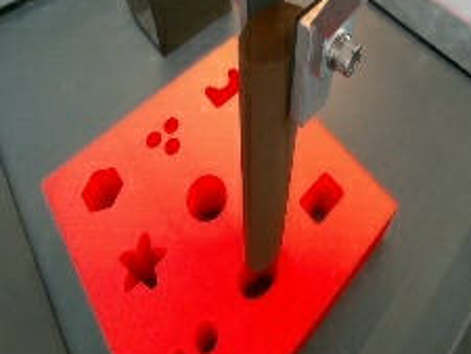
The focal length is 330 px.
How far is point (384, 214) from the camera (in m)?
0.280
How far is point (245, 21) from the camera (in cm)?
12.9
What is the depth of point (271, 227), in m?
0.199
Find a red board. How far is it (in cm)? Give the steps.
Position in the image: (149, 214)
Opposite edges: (107, 134), (301, 342)
Size in pixels = sqrt((301 - 107)**2 + (342 - 134)**2) = 284 px
Actual size ~ 22.8 cm
Distance = focal length * actual size / size in pixels = 330 * 22.8 / 284 = 26.5 cm
